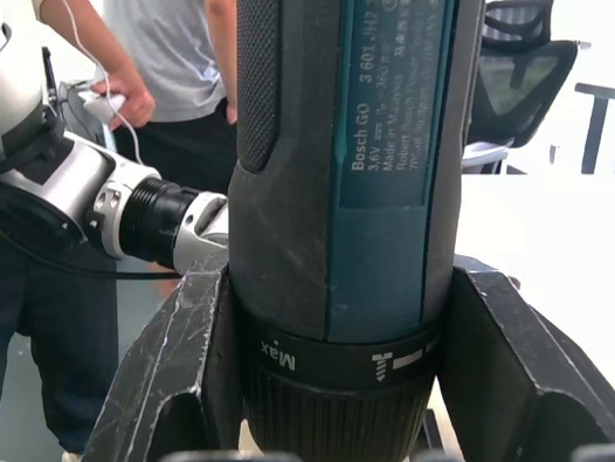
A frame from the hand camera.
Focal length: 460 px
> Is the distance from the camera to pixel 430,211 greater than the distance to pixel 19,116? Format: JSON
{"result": false}
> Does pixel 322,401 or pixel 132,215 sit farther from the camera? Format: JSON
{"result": "pixel 132,215"}
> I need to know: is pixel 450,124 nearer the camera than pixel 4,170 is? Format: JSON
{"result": true}
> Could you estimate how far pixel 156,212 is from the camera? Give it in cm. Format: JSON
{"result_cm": 28.0}
